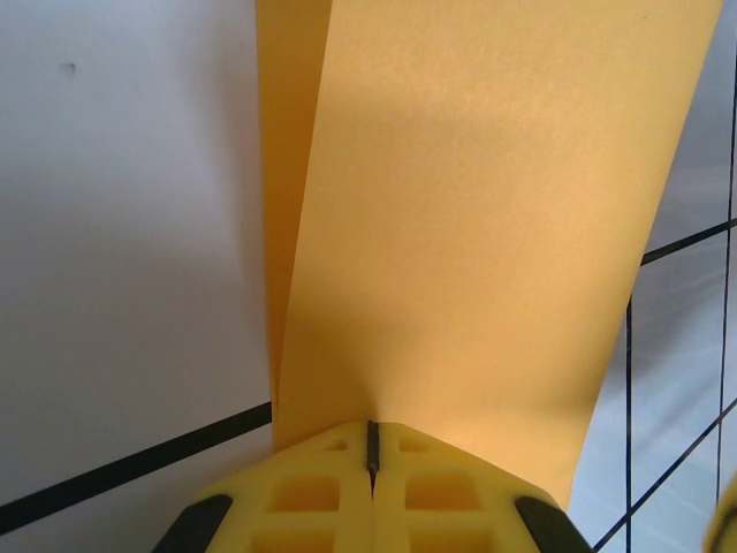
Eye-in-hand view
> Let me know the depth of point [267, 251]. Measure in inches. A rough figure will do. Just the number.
3
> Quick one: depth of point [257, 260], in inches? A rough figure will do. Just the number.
3
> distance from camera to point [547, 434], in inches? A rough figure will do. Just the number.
5
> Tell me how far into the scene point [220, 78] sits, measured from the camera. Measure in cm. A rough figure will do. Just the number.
7
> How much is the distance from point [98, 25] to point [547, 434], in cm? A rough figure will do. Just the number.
14
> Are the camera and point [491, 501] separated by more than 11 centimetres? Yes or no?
no
